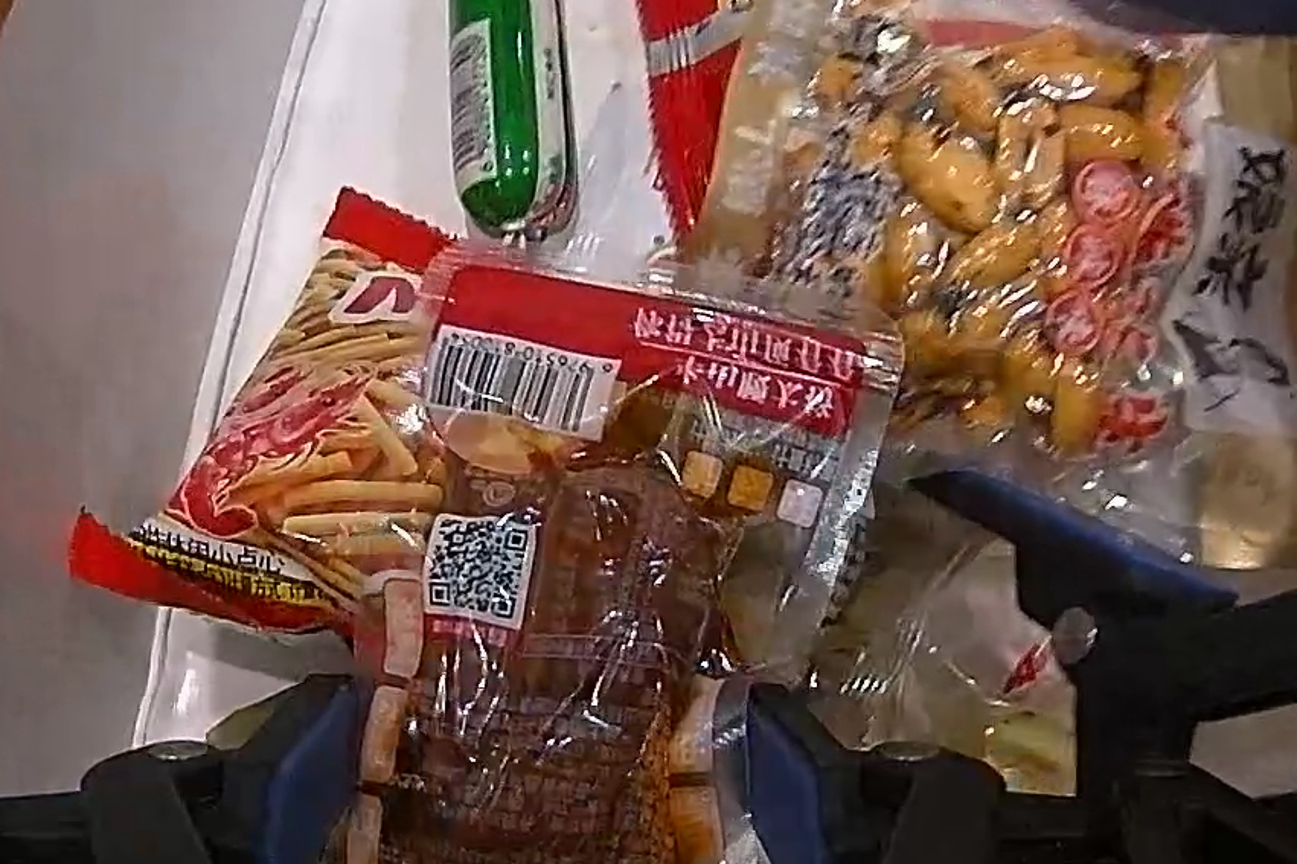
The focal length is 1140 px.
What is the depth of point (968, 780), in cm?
9.3
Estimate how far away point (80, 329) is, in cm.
16.1
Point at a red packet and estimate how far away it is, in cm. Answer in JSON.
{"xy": [688, 12], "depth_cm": 21.3}
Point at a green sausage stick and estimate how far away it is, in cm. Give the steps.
Location: (512, 58)
Edges: (450, 55), (564, 46)
Span in pixels = √((564 - 450)² + (55 - 46)²) = 114 px
True span ≈ 2.2 cm
Depth = focal length × true span / span in pixels = 1140 × 2.2 / 114 = 22.0 cm
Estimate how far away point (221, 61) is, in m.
0.195
